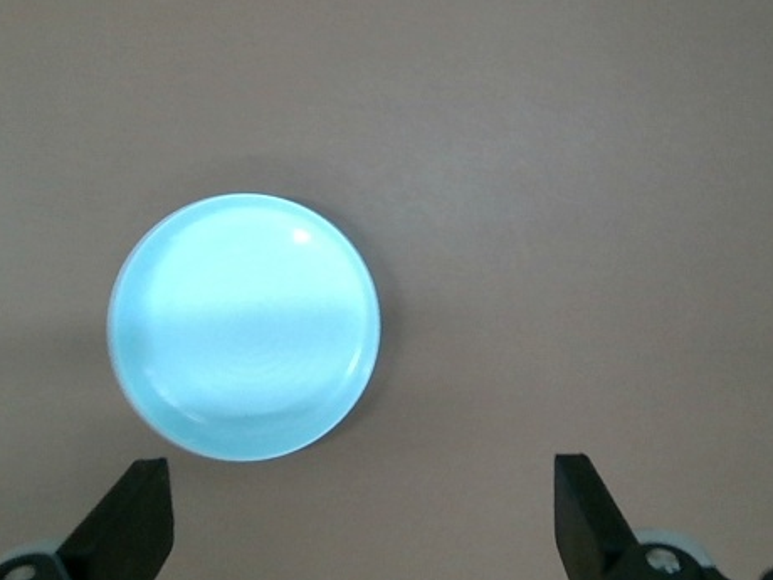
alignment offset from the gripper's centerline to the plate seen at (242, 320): 10.3 cm to the left / 3.9 cm down
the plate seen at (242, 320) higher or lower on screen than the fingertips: higher
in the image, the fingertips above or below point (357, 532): above
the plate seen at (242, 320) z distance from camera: 46.5 cm
